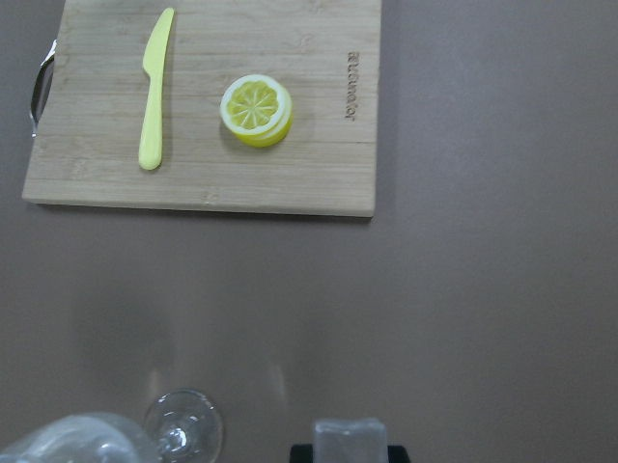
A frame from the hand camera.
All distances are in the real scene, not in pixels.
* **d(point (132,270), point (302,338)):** 0.168 m
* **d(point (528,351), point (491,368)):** 0.032 m
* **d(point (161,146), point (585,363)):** 0.400 m
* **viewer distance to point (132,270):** 0.408 m
